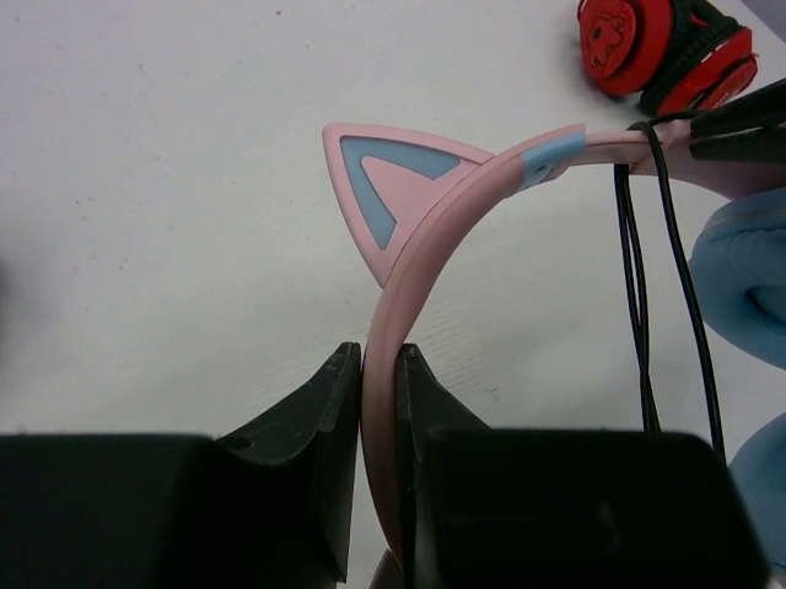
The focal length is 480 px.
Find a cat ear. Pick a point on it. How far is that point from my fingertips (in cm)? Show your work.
Where the fingertips would meet: at (377, 353), depth ~ 14.9 cm
Cat ear: at (383, 187), depth ~ 14.5 cm
Forward = object depth - fingertip depth = 14.5 - 14.9 = -0.4 cm
Right of the fingertips ~ 0.2 cm
Down from the fingertips ~ -5.1 cm
Distance = sqrt(forward**2 + right**2 + down**2) = sqrt((-0.4)**2 + 0.2**2 + (-5.1)**2) = 5.1 cm
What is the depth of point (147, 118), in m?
0.349
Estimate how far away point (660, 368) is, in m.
0.334
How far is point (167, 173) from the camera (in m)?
0.332
